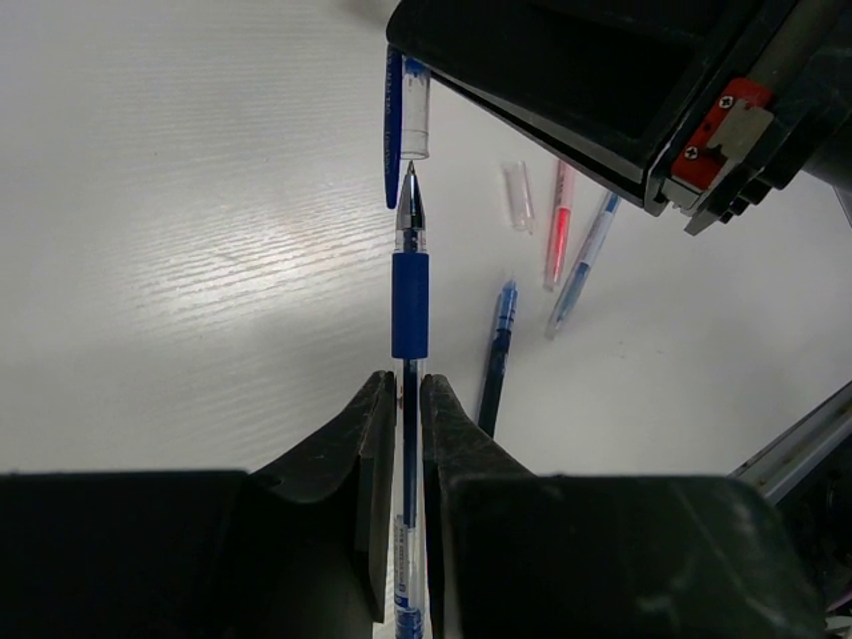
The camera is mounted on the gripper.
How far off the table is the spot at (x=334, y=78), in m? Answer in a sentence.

Measured up from the table, the spot at (x=334, y=78) is at 0.000 meters.

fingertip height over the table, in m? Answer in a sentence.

The fingertips are 0.107 meters off the table.

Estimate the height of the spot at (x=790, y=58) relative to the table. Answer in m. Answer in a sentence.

Measured up from the table, the spot at (x=790, y=58) is at 0.203 meters.

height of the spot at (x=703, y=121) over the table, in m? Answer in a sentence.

Measured up from the table, the spot at (x=703, y=121) is at 0.190 meters.

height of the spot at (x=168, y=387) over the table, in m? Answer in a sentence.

Measured up from the table, the spot at (x=168, y=387) is at 0.000 meters.

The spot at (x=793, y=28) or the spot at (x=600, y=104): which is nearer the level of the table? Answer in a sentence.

Of the spot at (x=793, y=28) and the spot at (x=600, y=104), the spot at (x=600, y=104) is lower.

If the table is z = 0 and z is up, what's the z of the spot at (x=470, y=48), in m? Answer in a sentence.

Measured up from the table, the spot at (x=470, y=48) is at 0.154 meters.

